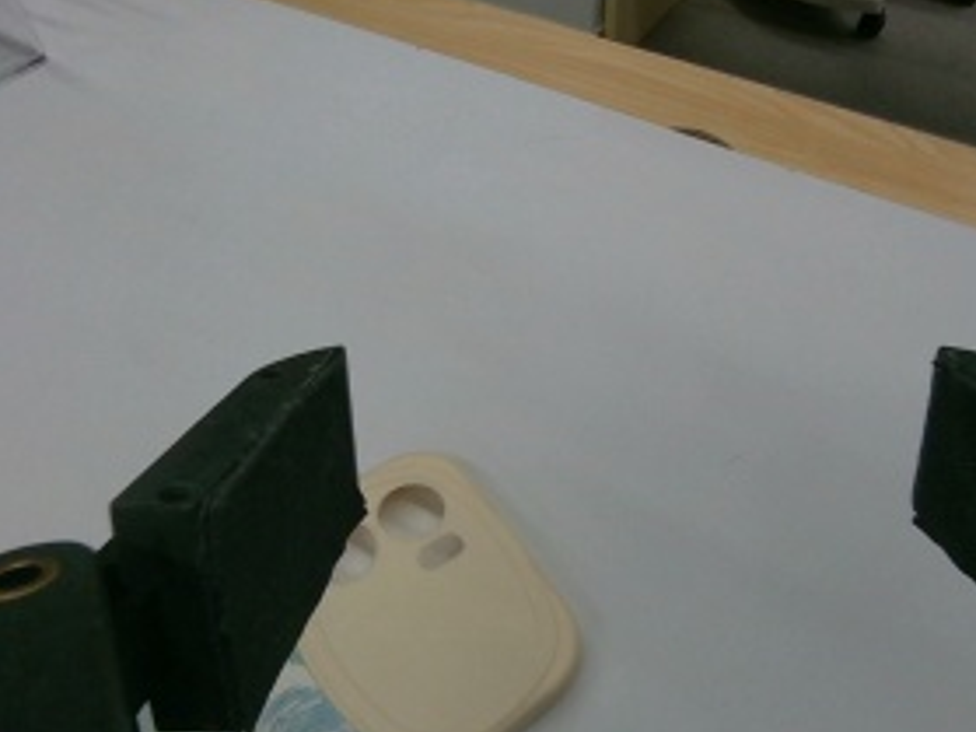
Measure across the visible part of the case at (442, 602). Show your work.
Real size: about 6.2 cm
Edge pixels: (330, 696), (518, 539)
Size in pixels = sqrt((518 - 330)^2 + (696 - 539)^2) = 245 px
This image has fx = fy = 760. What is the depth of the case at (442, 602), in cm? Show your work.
Distance from the camera = focal length * real size / size in pixels = 760 * 6.2 / 245 = 19.2 cm
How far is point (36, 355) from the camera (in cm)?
25.7
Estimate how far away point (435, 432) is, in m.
0.243
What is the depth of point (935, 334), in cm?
27.6
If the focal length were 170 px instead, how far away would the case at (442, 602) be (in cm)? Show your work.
Distance from the camera = focal length * real size / size in pixels = 170 * 6.2 / 245 = 4.3 cm
